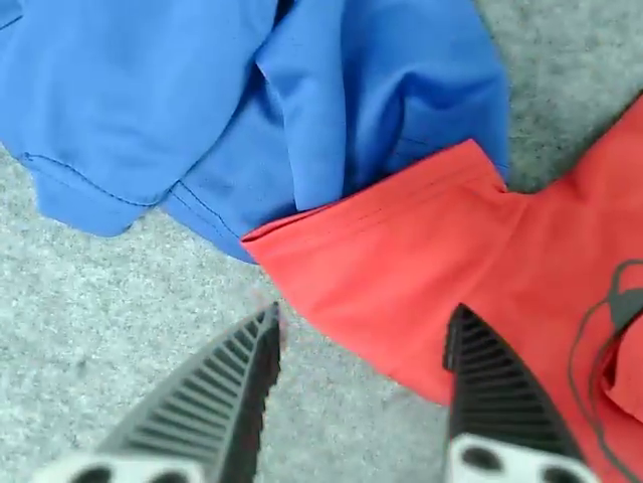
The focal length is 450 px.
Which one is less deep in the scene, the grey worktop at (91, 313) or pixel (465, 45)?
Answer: pixel (465, 45)
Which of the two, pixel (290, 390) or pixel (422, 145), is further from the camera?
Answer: pixel (290, 390)
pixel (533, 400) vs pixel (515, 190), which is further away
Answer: pixel (515, 190)
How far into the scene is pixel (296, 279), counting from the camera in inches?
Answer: 7.6 in
